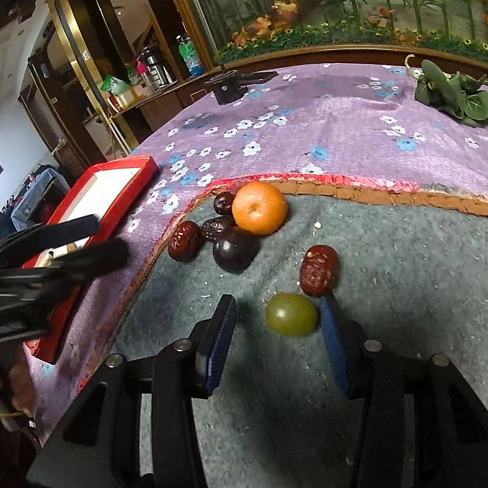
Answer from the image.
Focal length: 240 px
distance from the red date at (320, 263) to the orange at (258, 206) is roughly 2.1 in
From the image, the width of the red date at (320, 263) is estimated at 0.8 in.
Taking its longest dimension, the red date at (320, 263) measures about 1.1 in.
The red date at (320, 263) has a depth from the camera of 4.8 in.
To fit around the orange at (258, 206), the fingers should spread 1.4 in.
